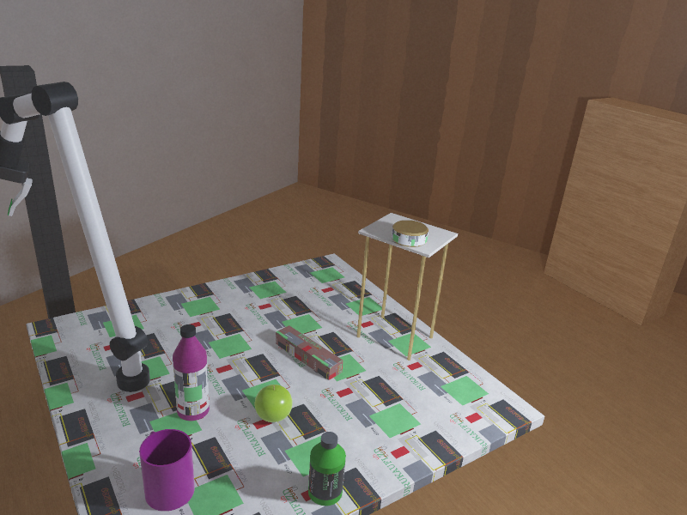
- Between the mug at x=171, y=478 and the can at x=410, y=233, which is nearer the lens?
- The mug
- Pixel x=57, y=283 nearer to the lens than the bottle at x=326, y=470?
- No
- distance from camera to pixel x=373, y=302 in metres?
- 1.7 metres
